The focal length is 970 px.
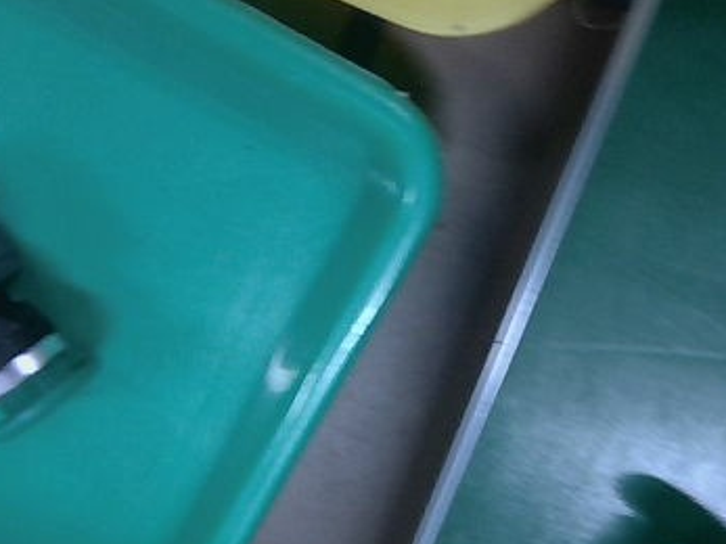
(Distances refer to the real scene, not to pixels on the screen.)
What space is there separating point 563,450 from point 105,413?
0.510 feet

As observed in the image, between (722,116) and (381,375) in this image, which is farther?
(381,375)

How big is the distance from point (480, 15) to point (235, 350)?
0.423 ft

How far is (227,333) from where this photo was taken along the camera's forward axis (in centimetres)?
30.4

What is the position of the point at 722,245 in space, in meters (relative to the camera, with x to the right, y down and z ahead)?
(0.082, -0.006, 0.216)

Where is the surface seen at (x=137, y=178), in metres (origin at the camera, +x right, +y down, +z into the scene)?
(-0.066, -0.027, 0.294)

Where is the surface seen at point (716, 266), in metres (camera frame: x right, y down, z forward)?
(0.081, -0.001, 0.218)

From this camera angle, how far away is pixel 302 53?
0.248 m

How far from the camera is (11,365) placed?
28.6 centimetres

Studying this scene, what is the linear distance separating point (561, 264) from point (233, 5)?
0.105 m

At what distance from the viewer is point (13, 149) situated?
0.295 m

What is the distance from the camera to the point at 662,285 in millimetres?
220

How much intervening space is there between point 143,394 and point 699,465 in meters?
0.173

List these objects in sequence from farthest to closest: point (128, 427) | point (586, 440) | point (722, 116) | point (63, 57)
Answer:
point (128, 427) > point (63, 57) > point (586, 440) > point (722, 116)

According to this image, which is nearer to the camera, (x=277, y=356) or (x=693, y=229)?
(x=693, y=229)

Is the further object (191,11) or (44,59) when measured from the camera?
(44,59)

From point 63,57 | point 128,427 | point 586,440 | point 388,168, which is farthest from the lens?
point 128,427

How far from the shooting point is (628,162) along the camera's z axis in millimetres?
213

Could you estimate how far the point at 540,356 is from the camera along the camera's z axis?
22.8 centimetres

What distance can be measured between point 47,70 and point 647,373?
187mm

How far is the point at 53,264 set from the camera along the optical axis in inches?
12.00

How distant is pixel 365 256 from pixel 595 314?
7.2 cm

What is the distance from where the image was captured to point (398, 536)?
1.046 ft
